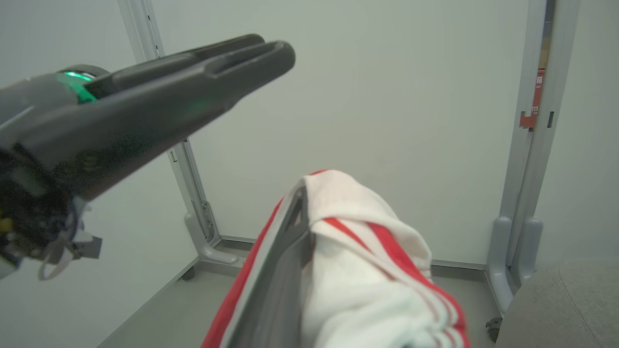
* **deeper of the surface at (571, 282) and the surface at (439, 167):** the surface at (439, 167)
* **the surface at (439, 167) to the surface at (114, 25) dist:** 36in
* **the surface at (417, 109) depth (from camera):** 24in
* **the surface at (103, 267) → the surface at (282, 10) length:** 31in
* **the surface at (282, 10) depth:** 24in
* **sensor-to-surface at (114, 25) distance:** 24in
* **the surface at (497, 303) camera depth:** 23in
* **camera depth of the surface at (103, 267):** 23in
